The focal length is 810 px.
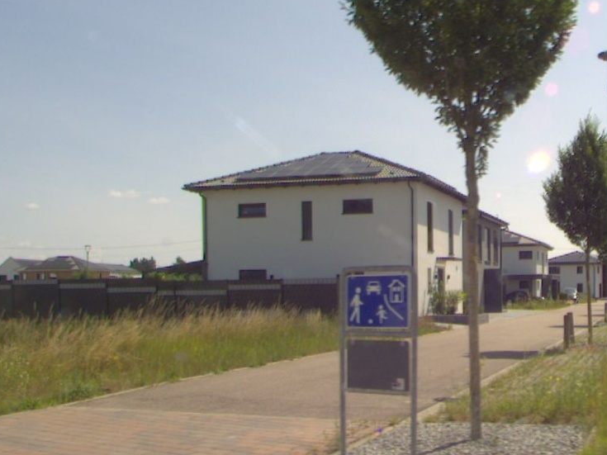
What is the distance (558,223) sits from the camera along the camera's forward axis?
2144 cm

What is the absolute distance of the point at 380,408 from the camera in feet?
34.0

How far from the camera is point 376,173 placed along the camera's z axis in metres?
36.8

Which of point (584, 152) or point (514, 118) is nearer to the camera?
point (514, 118)

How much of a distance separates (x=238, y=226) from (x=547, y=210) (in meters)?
20.3

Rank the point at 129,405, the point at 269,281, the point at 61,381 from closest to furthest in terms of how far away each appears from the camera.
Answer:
the point at 129,405 < the point at 61,381 < the point at 269,281

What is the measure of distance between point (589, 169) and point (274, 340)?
9.62 meters

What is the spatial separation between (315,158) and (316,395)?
31205 millimetres

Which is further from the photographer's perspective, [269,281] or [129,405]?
[269,281]

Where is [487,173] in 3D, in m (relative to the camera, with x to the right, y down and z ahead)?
(1.67, -0.48, 7.25)

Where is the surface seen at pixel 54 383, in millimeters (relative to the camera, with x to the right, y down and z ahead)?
(-3324, 2053, 11519)

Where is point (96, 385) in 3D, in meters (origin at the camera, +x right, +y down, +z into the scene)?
(-2.84, 2.12, 11.74)

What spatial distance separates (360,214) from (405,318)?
101 feet

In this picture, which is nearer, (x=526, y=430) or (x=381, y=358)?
(x=526, y=430)

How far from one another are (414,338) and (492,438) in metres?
1.54

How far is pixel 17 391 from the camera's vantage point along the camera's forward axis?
11397mm

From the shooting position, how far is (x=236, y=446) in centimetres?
780

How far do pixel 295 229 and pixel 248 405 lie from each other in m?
27.6

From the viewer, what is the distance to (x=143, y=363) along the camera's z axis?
13.4 metres

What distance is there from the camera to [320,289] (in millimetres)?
33660

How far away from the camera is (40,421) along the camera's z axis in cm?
981

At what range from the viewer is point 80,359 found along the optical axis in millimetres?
13073

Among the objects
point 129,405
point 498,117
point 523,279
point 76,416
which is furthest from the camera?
point 523,279
